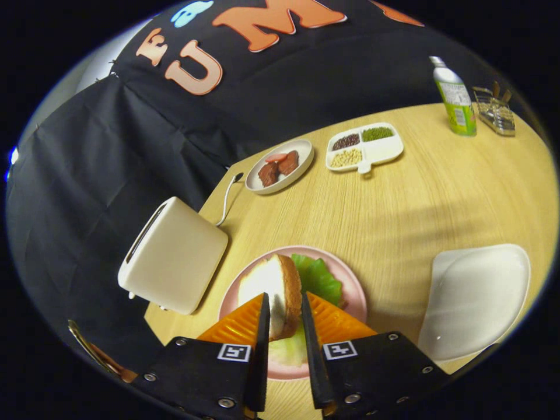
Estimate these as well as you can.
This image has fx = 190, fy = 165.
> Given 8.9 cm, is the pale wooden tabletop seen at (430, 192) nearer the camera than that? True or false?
False
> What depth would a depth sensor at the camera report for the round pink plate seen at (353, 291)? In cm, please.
17.0
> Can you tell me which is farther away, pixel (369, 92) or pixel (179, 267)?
pixel (369, 92)
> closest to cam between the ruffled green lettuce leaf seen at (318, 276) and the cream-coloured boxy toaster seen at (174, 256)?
ruffled green lettuce leaf
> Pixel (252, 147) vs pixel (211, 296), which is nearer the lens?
pixel (211, 296)
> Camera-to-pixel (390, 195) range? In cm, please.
25.2
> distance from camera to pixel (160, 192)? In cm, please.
96.5
